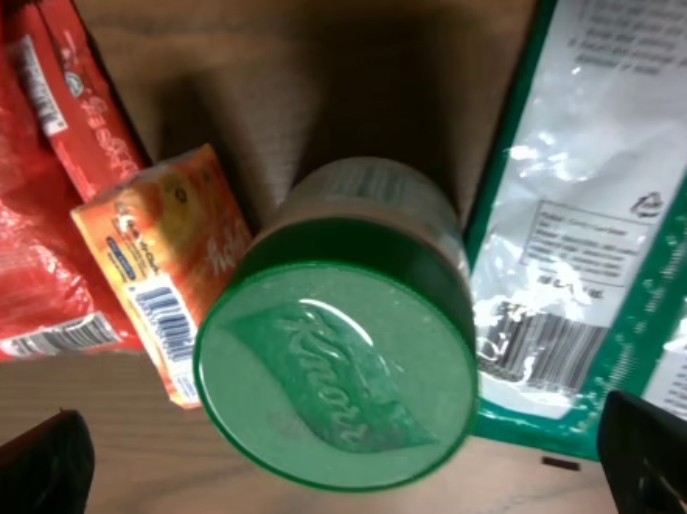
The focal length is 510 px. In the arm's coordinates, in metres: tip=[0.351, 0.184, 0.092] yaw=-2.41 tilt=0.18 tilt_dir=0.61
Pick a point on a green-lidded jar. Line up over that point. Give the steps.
Green-lidded jar: at (334, 356)
Where the gripper would land: (347, 383)
Gap right in the image ≈ -0.003 m
Gap up in the image ≈ 0.008 m
Image right, in the arm's axes = (cos(yaw), sin(yaw)) = (cos(-2.41), sin(-2.41)) = (-0.744, -0.668)
Image up, in the arm's axes = (-sin(yaw), cos(yaw)) = (0.668, -0.744)
Move = gap right · image right + gap up · image up = -0.003 · (-0.744, -0.668) + 0.008 · (0.668, -0.744) = (0.008, -0.004) m
Goal = tip + move = (0.351, 0.184) + (0.008, -0.004) = (0.359, 0.180) m
Distance to move = √(0.008² + (-0.004)²) = 0.009 m
Lined up before moving (within 0.02 m)? 0.009 < 0.02, so yes
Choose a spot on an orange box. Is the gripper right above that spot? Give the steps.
Orange box: at (162, 227)
Where the gripper would land: (347, 383)
Gap right in the image ≈ -0.060 m
Gap up in the image ≈ 0.022 m
Image right, in the arm's axes = (cos(yaw), sin(yaw)) = (cos(-2.41), sin(-2.41)) = (-0.744, -0.668)
Image up, in the arm's axes = (-sin(yaw), cos(yaw)) = (0.668, -0.744)
Move = gap right · image right + gap up · image up = -0.060 · (-0.744, -0.668) + 0.022 · (0.668, -0.744) = (0.059, 0.024) m
Goal = tip + move = (0.351, 0.184) + (0.059, 0.024) = (0.410, 0.208) m
Distance to move = √(0.059² + 0.024²) = 0.064 m
Lined up (within 0.02 m)? 0.064 ≥ 0.02, so no
